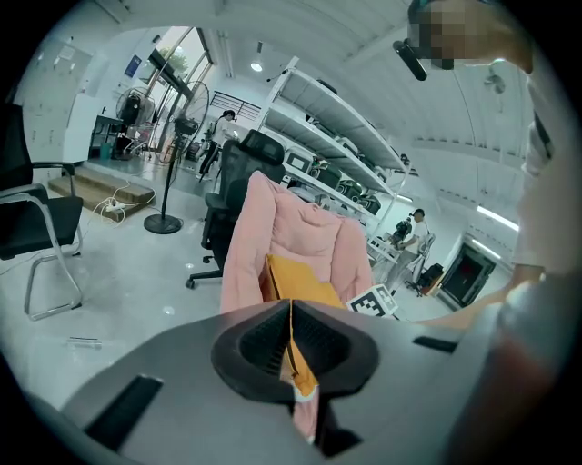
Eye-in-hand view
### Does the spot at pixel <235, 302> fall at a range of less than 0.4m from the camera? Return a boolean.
true

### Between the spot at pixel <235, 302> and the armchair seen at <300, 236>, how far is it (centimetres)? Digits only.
37.2

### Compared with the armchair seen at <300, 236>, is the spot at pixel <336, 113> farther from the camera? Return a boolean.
true

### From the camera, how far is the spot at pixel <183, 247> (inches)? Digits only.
44.6

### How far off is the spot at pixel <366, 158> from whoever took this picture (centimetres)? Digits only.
154.2

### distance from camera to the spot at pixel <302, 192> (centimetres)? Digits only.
149.3

